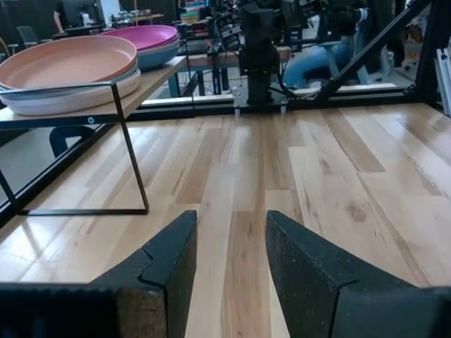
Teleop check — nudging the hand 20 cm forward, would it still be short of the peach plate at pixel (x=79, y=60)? Yes
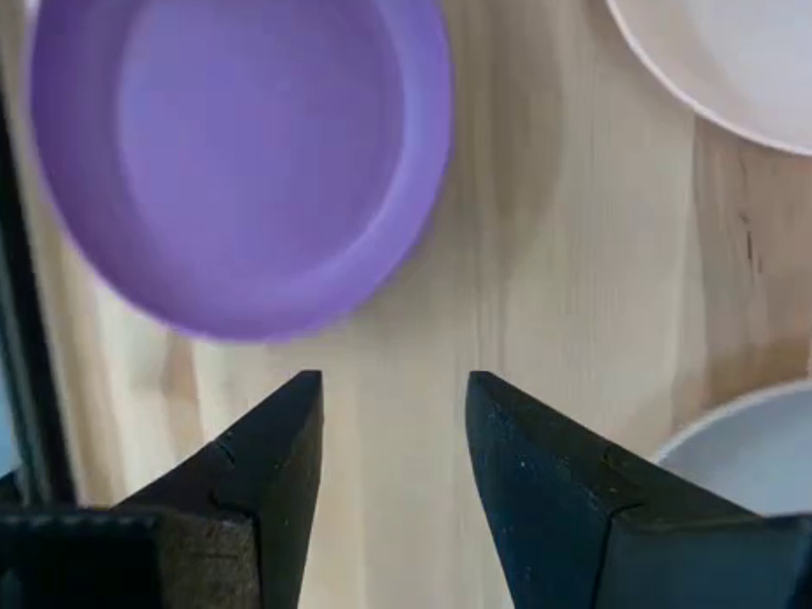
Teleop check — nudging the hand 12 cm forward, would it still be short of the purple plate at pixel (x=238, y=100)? Yes
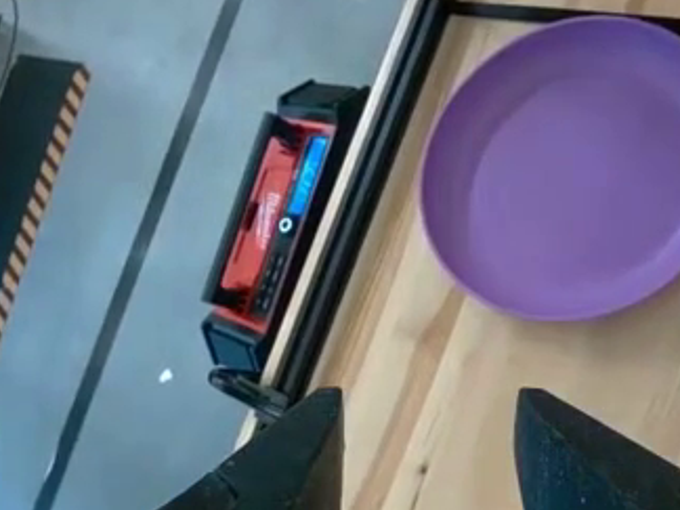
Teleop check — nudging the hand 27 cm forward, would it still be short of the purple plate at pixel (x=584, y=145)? Yes
